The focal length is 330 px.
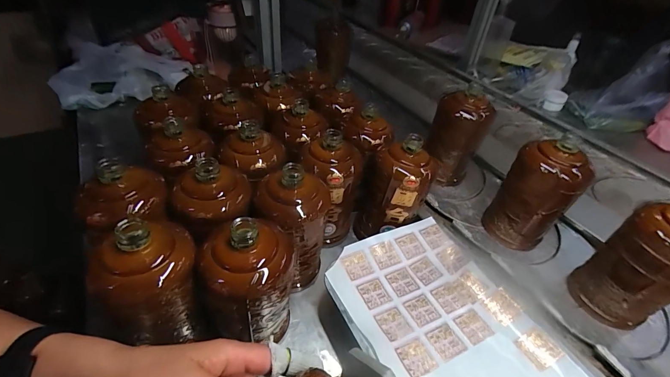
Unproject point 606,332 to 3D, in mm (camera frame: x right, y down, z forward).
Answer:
(347, 185, 425)

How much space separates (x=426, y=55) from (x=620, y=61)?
23.14 inches

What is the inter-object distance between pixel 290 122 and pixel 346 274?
24.1 centimetres

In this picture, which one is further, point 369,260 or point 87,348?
point 369,260

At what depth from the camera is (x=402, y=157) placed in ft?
1.491

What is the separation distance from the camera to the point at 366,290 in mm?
408

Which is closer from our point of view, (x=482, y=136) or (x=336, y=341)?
(x=336, y=341)

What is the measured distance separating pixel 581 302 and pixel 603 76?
3.078ft

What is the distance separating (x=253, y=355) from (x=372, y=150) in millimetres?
329

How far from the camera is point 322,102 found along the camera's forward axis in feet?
1.941

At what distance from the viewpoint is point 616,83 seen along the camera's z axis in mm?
961

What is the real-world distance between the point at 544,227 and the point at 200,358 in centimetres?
49.1

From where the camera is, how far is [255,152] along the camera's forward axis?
431 millimetres

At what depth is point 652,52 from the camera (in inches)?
39.92

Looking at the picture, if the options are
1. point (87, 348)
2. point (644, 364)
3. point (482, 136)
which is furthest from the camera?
point (482, 136)

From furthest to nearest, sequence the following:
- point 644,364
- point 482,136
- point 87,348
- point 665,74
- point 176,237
point 665,74
point 482,136
point 644,364
point 176,237
point 87,348

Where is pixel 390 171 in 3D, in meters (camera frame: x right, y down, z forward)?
(0.077, -0.024, 0.453)

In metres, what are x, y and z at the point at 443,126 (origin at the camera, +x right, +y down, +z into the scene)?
(0.192, -0.109, 0.583)

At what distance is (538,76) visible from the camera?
3.254 ft

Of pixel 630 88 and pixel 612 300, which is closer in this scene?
pixel 612 300

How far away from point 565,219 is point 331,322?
44.9cm

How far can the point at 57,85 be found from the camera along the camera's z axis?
74.0 centimetres

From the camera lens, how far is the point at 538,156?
0.454 meters
